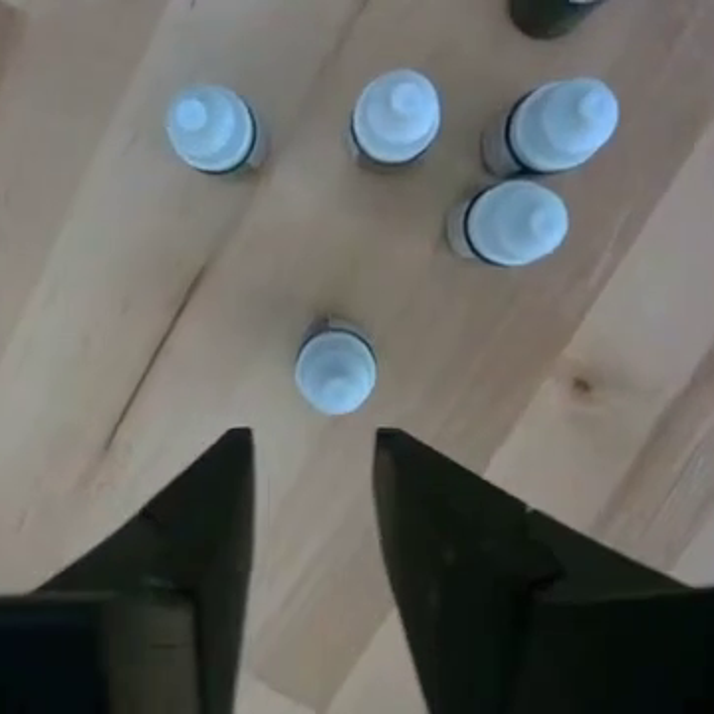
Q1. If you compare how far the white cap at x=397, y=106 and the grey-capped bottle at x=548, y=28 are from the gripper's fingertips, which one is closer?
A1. The white cap.

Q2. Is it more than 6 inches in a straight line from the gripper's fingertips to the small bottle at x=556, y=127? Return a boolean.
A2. False

